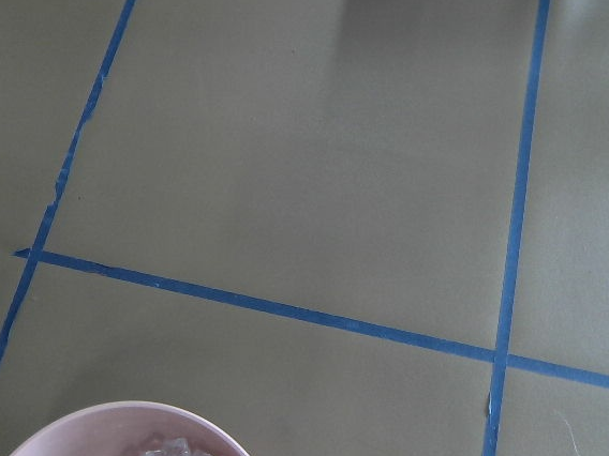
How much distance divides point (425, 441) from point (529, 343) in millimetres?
116

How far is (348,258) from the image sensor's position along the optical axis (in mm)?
424

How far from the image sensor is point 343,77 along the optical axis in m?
0.468

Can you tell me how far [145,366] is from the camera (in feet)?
1.320

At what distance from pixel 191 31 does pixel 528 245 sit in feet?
1.212

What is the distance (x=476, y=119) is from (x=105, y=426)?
39.2 cm

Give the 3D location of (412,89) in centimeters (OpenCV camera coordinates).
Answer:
(10.0, -13.0, 46.4)

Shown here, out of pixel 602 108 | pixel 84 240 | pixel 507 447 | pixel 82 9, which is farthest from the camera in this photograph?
pixel 82 9

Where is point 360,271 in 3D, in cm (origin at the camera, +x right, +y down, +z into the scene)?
(4.8, 3.7, 42.2)

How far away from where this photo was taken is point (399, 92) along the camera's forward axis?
0.463 meters

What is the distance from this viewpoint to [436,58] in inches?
18.58

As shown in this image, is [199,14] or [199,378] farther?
[199,14]

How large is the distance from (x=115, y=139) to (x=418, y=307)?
309 mm

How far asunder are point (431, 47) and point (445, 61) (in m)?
0.019

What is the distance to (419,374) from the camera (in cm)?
40.1

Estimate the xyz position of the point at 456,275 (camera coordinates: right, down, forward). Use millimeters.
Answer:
(127, 40, 420)

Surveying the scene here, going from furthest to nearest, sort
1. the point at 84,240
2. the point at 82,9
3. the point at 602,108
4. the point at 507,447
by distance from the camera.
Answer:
the point at 82,9
the point at 602,108
the point at 84,240
the point at 507,447

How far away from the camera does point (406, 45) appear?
1.561 feet

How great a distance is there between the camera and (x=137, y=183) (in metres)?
0.442

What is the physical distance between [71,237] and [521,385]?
39.6cm

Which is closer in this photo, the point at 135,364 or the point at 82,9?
the point at 135,364

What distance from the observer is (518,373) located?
0.400m

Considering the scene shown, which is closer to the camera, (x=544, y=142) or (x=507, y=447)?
(x=507, y=447)
